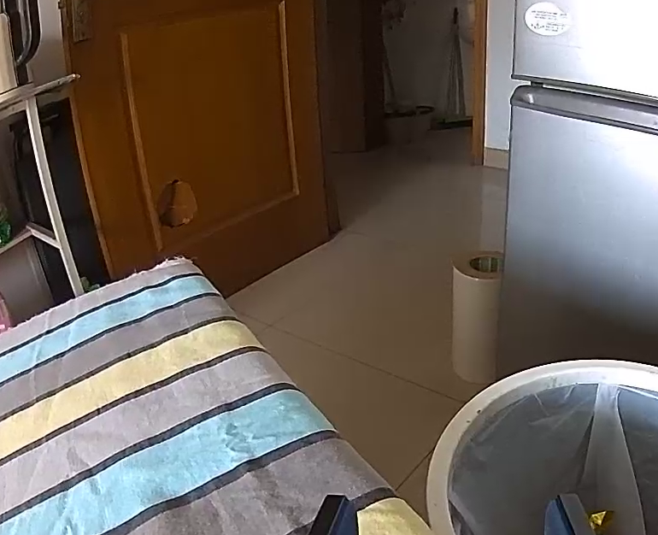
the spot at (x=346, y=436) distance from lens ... 0.96 m
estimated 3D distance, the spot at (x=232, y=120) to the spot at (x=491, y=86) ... 1.49 m
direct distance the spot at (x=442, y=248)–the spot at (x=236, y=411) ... 1.46 m
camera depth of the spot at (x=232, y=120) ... 1.42 m
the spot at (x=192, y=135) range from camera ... 1.33 m
